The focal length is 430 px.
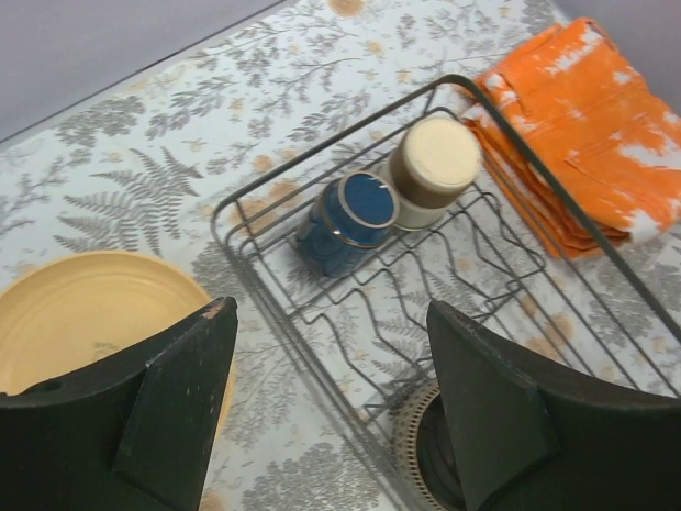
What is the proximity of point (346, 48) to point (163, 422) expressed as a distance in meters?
0.48

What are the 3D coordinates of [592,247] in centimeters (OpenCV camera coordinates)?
(25.2, -0.8, 43.1)

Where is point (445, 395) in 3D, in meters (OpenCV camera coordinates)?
(0.031, 0.041, 0.128)

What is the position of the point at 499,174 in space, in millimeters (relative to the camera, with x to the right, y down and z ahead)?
(173, -89, 471)

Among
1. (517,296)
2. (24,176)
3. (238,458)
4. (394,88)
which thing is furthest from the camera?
(394,88)

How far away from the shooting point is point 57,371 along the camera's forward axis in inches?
13.07

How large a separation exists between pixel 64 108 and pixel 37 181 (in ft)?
0.26

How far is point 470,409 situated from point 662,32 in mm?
660

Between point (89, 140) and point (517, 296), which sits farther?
point (517, 296)

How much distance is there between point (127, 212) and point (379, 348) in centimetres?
25.9

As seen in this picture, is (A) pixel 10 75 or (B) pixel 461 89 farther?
(B) pixel 461 89

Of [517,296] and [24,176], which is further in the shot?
[517,296]

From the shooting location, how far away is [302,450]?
1.178ft

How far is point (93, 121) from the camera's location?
40.2cm

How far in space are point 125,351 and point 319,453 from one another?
0.30 metres

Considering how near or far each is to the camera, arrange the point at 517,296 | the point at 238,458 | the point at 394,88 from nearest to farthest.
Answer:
the point at 238,458 → the point at 517,296 → the point at 394,88

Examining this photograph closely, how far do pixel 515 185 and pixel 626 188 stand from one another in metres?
0.10

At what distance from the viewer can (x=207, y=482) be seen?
1.108ft

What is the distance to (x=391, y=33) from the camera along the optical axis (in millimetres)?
504

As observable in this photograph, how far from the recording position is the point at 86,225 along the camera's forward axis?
0.37m

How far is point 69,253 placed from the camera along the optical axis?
364 millimetres

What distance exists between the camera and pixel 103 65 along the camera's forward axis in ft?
1.32

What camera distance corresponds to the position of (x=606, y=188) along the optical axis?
0.42 m
